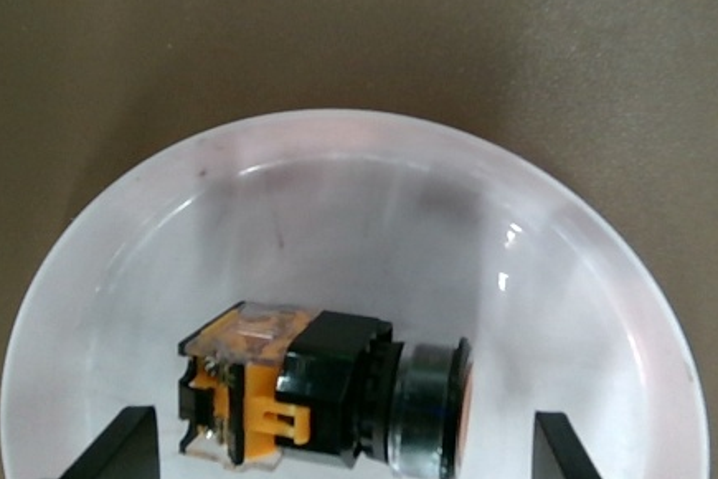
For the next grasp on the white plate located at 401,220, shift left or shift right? Right, that's it.
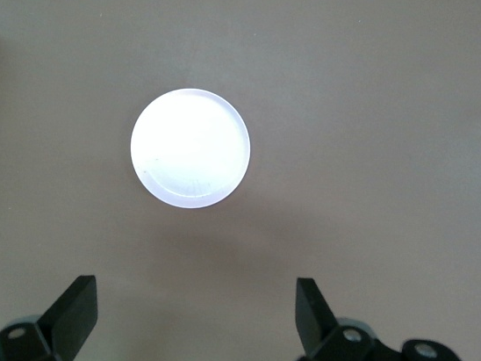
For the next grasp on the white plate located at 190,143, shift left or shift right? Left, that's it.
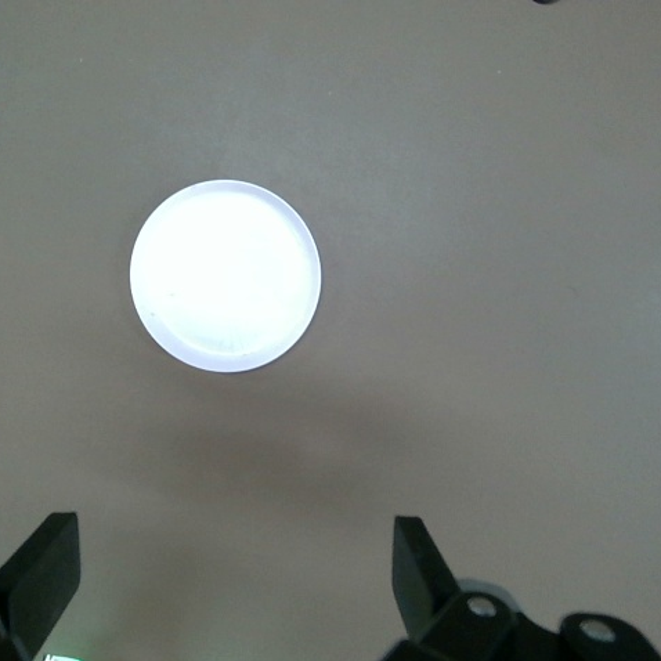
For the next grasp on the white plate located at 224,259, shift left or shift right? Left, that's it.
